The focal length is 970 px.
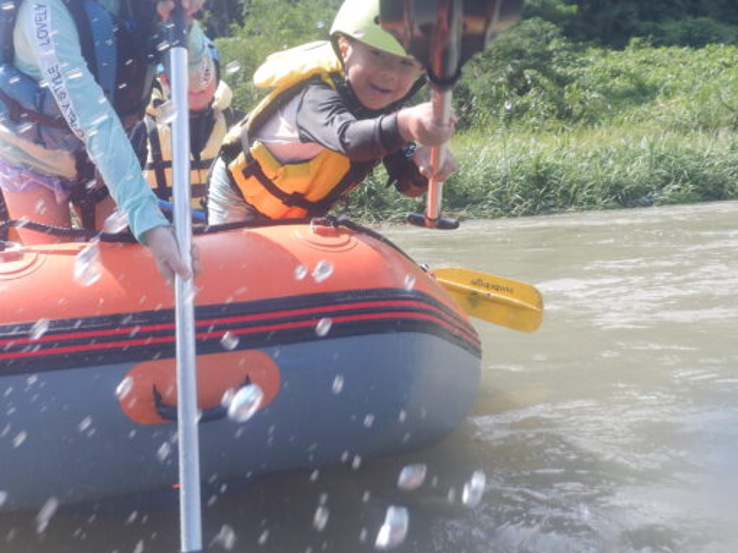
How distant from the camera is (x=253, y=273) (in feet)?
7.00

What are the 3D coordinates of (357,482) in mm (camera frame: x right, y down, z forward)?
(-32, 541, 2591)

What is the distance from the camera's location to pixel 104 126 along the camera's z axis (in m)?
2.05

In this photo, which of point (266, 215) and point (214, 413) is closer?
point (214, 413)

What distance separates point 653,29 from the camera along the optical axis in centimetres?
2504

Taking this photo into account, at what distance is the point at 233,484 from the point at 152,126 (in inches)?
57.8

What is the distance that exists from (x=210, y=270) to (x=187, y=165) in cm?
24

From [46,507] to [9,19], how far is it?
3.81 ft

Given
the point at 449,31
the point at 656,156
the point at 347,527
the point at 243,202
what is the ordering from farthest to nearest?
1. the point at 656,156
2. the point at 243,202
3. the point at 347,527
4. the point at 449,31

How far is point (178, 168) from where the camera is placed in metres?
2.05

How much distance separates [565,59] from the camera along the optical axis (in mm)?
17554

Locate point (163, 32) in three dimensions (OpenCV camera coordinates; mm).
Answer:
(-528, -629, 2455)

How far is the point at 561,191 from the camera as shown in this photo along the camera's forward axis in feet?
32.9

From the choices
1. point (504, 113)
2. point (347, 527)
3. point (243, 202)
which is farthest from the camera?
point (504, 113)

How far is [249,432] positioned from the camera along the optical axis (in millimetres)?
2131

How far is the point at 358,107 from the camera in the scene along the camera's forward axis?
2529 mm

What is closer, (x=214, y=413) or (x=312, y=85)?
(x=214, y=413)

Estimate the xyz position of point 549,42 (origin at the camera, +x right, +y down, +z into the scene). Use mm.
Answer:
(3221, -4195, 17612)

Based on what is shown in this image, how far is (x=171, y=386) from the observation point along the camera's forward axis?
204cm

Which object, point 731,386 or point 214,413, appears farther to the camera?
point 731,386

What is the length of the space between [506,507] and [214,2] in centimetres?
2294

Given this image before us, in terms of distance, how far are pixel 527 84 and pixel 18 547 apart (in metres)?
15.4

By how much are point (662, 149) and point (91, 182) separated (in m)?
8.96
